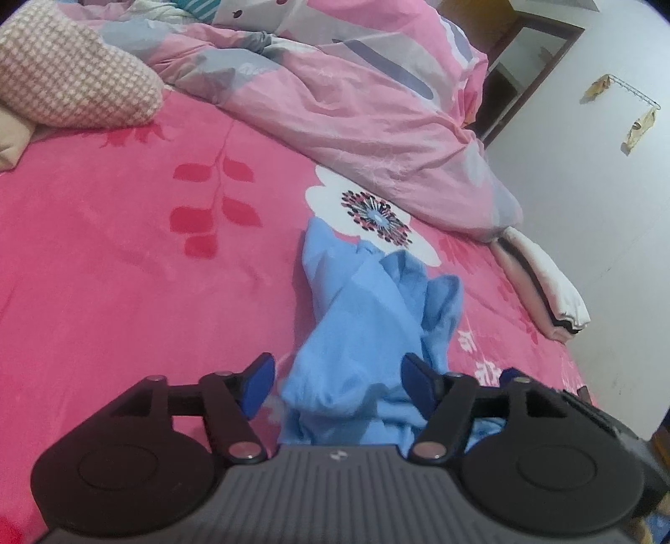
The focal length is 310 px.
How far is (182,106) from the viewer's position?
411 millimetres

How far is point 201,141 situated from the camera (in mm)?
372

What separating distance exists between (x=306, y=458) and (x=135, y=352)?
16.3 cm

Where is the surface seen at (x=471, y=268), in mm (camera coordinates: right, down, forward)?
(271, -36, 587)

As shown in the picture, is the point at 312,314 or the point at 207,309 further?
the point at 312,314

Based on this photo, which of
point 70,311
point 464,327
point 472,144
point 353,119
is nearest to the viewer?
point 70,311

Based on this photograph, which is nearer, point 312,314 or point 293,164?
point 312,314

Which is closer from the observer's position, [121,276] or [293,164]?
[121,276]

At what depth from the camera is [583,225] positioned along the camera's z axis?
4.084 ft

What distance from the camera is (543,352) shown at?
532 millimetres

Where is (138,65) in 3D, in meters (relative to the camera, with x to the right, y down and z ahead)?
(-0.266, -0.298, 0.276)

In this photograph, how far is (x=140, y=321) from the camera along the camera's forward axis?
0.183 m

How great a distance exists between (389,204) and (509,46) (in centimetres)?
293.4

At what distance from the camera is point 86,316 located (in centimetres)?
15.8

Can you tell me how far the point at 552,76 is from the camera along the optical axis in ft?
4.622

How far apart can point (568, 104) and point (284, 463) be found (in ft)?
7.516

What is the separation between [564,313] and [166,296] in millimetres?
713

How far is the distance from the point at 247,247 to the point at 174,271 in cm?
8.3

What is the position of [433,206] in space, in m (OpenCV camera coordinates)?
(0.192, -0.158, 0.584)

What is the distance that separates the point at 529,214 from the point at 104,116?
1.970 metres

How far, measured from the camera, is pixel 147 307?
0.633 ft

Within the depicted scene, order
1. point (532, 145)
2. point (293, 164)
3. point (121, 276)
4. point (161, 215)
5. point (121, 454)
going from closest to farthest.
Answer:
point (121, 454) < point (121, 276) < point (161, 215) < point (293, 164) < point (532, 145)

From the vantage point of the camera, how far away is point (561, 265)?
53.19 inches
